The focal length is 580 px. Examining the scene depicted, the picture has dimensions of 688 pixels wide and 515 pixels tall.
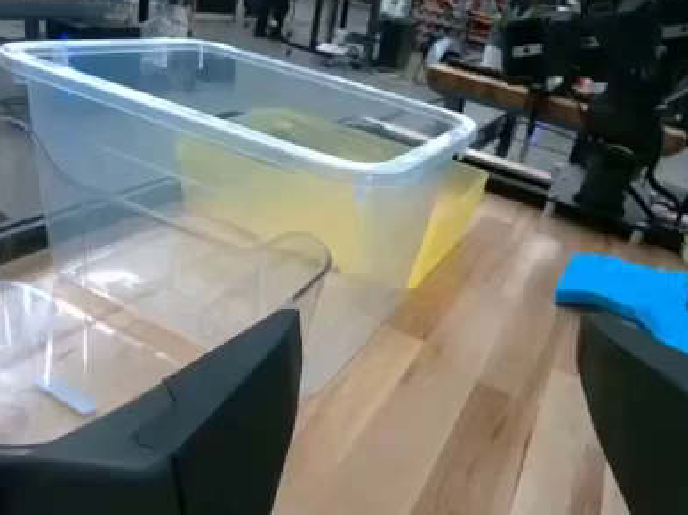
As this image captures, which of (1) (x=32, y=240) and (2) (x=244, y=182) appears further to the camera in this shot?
(1) (x=32, y=240)

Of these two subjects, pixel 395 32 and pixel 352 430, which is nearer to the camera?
pixel 352 430

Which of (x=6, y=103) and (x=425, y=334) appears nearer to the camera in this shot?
(x=425, y=334)

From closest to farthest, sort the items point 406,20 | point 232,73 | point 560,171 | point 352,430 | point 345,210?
point 345,210 → point 352,430 → point 232,73 → point 560,171 → point 406,20

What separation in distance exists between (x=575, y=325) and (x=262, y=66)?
0.334 meters

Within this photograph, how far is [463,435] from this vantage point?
1.100ft

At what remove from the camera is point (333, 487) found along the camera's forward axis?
291 mm

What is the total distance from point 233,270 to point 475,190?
0.290m

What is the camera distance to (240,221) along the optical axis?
1.047 ft

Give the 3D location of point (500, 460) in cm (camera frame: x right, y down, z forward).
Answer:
(8.9, 11.5, 32.1)

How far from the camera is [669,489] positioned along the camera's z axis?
0.075 metres

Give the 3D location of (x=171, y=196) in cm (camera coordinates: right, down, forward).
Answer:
(-9.6, -3.5, 33.3)

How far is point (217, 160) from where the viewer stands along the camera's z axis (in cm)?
30.5

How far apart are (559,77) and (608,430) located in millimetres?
514

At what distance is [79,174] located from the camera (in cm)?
36.0

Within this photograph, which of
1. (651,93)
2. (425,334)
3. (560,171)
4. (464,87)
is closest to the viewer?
(425,334)

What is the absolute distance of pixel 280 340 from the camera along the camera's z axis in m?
0.091

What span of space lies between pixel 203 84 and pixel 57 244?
0.588 feet

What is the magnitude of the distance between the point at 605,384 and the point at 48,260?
0.425 metres

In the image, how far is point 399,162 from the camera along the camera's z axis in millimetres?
287

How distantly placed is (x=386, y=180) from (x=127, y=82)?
0.838 feet

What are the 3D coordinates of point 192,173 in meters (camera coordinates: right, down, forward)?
(-0.080, -0.046, 0.317)

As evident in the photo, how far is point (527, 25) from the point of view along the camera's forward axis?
0.545 metres
